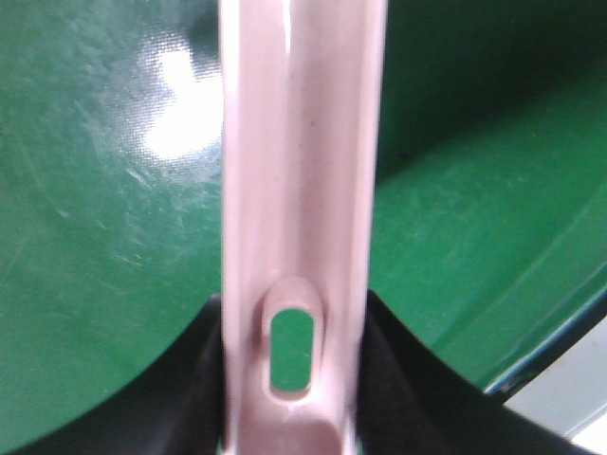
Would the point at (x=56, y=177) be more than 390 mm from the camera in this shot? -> No
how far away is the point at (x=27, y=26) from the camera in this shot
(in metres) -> Its depth is about 0.158 m.
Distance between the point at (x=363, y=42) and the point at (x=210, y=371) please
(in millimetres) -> About 74 mm apart.
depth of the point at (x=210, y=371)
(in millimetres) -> 87 mm, roughly.
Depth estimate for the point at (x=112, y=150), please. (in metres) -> 0.179 m, roughly.
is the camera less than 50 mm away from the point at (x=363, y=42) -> No
